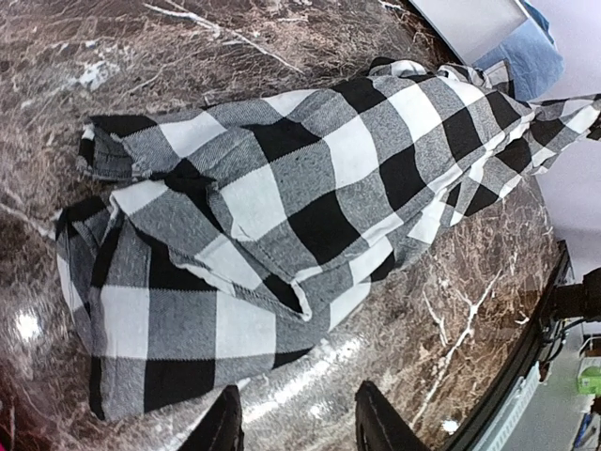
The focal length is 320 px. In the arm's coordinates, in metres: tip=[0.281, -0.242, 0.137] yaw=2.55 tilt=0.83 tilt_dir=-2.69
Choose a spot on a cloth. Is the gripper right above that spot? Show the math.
Cloth: at (261, 218)
Where the gripper would land: (221, 359)
Offset right in the image ≈ 0.019 m
Offset up in the image ≈ 0.084 m
Image right, in the arm's axes = (cos(yaw), sin(yaw)) = (cos(2.55), sin(2.55)) = (-0.830, 0.558)
Image up, in the arm's axes = (-sin(yaw), cos(yaw)) = (-0.558, -0.830)
Move = offset right · image right + offset up · image up = 0.019 · (-0.830, 0.558) + 0.084 · (-0.558, -0.830) = (-0.063, -0.059) m
New position = tip + move = (0.281, -0.242) + (-0.063, -0.059) = (0.218, -0.301) m
Length of the move = √((-0.063)² + (-0.059)²) = 0.086 m
Lined up (within 0.02 m)? 0.086 ≥ 0.02, so no
